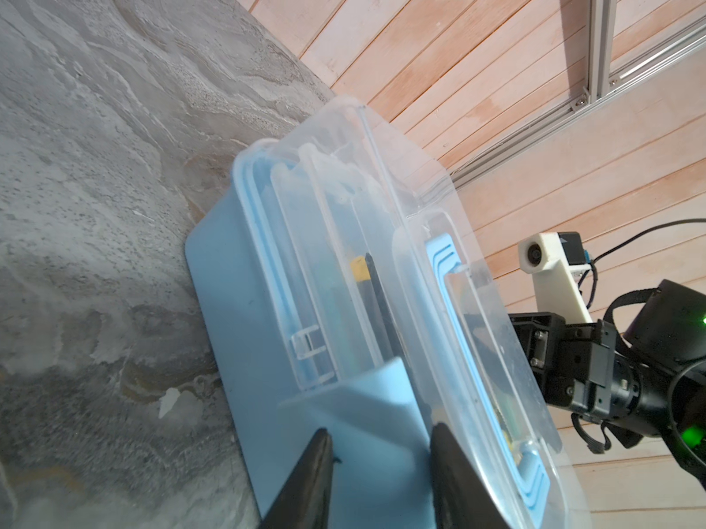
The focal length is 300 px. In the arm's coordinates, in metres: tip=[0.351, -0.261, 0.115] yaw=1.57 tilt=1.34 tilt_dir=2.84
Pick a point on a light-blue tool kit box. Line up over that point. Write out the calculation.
Light-blue tool kit box: at (429, 368)
Spot straight below the gripper: (377, 445)
Offset right in the picture ≈ 0.015 m
Offset up in the picture ≈ 0.025 m
Picture right, in the arm's axes = (cos(yaw), sin(yaw)) = (cos(1.57), sin(1.57)) = (0.001, 1.000)
Picture up, in the arm's axes = (-sin(yaw), cos(yaw)) = (-1.000, 0.001)
Move = offset right · picture right + offset up · picture up = 0.015 · (0.001, 1.000) + 0.025 · (-1.000, 0.001) = (-0.025, 0.015) m
Goal = tip + move = (0.351, -0.261) + (-0.025, 0.015) = (0.326, -0.246) m
Length of the move = √((-0.025)² + 0.015²) = 0.029 m
Lined up before moving (within 0.02 m)? 0.029 ≥ 0.02, so no
